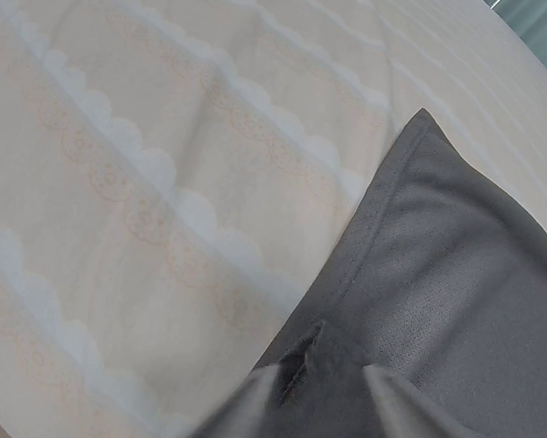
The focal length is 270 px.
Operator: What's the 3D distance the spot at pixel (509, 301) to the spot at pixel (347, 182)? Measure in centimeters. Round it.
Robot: 16 centimeters
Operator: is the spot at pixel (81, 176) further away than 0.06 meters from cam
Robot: yes
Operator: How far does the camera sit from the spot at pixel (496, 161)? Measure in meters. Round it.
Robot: 0.22 meters
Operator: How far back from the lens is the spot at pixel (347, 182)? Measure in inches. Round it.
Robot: 6 inches
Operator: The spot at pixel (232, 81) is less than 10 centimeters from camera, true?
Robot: no
